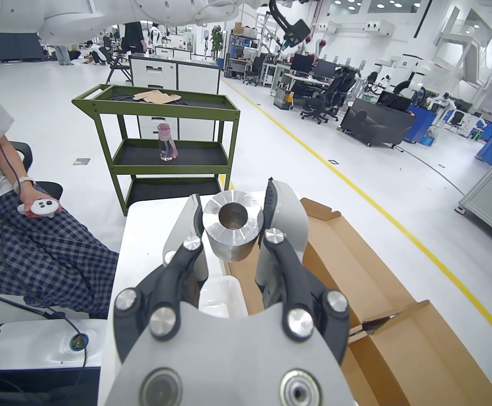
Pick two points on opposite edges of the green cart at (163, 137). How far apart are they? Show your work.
Actual span ≈ 69.1 cm
Opposite edges: (103, 152), (238, 119)
Apparent span = sqrt((238 - 103)^2 + (152 - 119)^2) = 139 px
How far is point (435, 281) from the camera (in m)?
1.207
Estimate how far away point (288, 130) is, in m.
3.114
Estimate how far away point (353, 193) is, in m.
1.920
